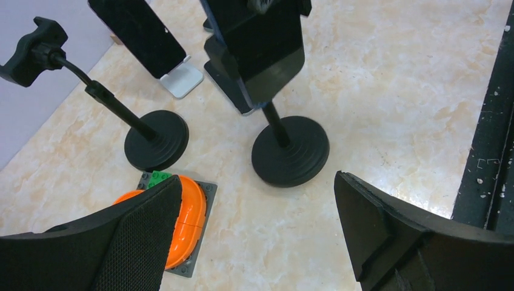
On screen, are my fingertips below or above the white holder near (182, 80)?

Below.

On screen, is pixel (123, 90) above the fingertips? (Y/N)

Y.

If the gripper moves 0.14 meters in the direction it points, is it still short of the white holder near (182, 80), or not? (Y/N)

Y

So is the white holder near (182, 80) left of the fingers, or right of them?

Left.

